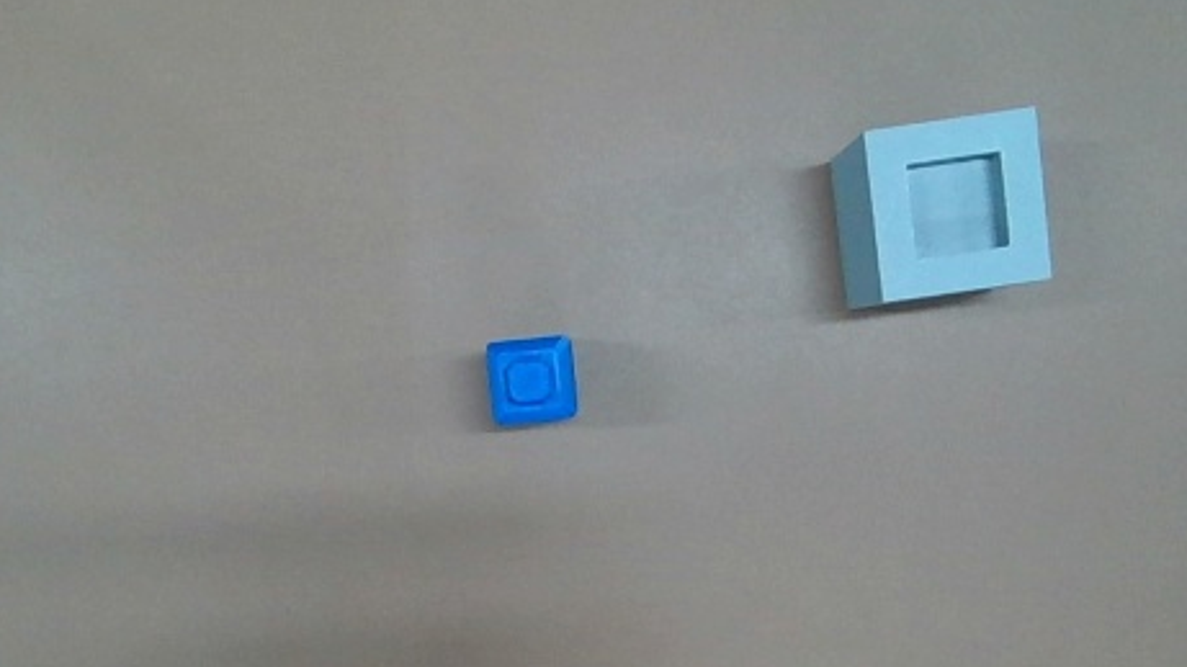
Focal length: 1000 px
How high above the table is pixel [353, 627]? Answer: 0.0cm.
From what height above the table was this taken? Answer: 61.7cm.
